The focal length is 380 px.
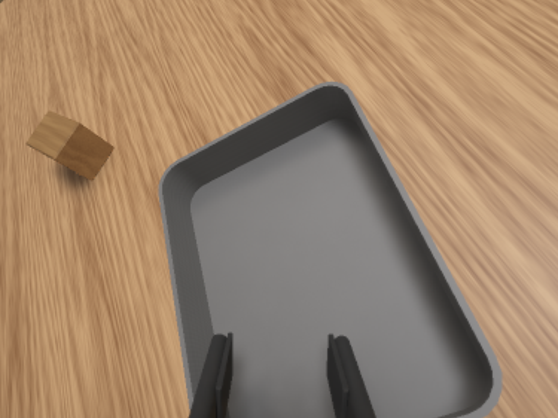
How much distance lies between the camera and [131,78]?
0.268 meters

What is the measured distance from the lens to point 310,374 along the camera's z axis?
0.141 meters

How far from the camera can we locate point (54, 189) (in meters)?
0.252

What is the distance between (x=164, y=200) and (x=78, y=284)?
8.3 cm

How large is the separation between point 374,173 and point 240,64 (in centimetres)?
11.6

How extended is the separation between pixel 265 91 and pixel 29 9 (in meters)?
0.330

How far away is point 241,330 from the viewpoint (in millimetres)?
158

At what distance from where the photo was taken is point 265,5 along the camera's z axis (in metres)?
0.242

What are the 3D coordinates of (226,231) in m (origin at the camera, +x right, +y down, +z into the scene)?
(-0.025, 0.011, 0.181)

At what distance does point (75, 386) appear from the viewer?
18.4 cm

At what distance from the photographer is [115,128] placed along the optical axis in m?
0.253

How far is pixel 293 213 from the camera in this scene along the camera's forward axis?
0.561 feet

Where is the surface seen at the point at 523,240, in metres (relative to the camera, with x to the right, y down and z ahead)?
(0.086, 0.011, 0.134)
